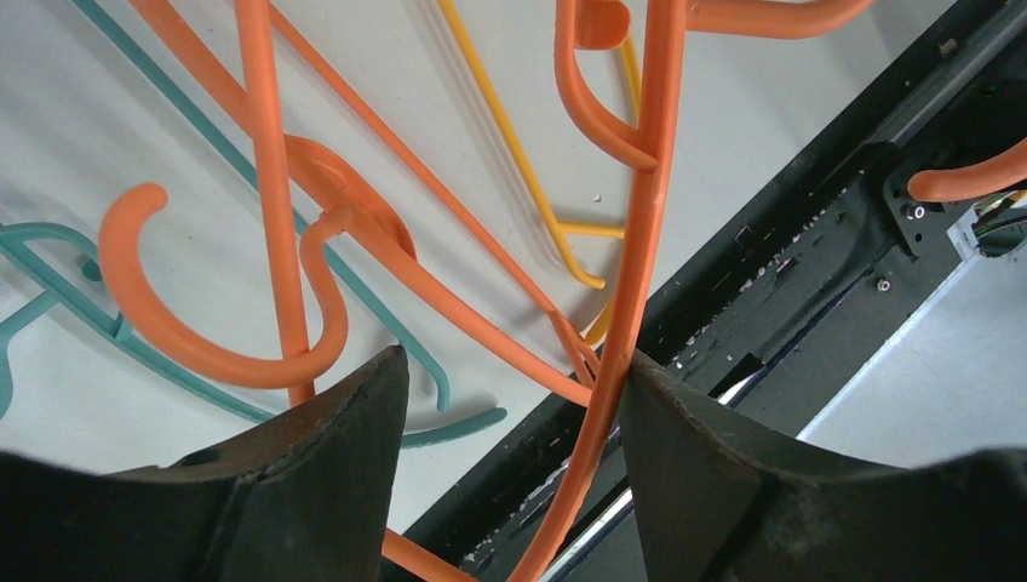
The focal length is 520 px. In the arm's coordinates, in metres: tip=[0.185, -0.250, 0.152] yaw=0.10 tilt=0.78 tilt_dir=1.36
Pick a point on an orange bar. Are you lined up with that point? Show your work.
Orange bar: pixel (631, 304)
Where the gripper would land if it went straight down: (439, 288)
Gap right in the image ~ 0.021 m
Gap up in the image ~ 0.018 m (as if seen from straight overhead; perspective puts the point's pixel below the landing spot)
Image right, in the arm's axes = (cos(yaw), sin(yaw)) = (cos(0.10), sin(0.10)) = (0.995, 0.100)
Image up, in the arm's axes = (-sin(yaw), cos(yaw)) = (-0.100, 0.995)
Move = gap right * image right + gap up * image up = 0.021 * (0.995, 0.100) + 0.018 * (-0.100, 0.995) = (0.019, 0.020) m
New position = tip + move = (0.185, -0.250) + (0.019, 0.020) = (0.204, -0.230) m
Length of the move = sqrt(0.019**2 + 0.020**2) = 0.028 m
Lined up (within 0.02 m)? 0.028 >= 0.02, so no
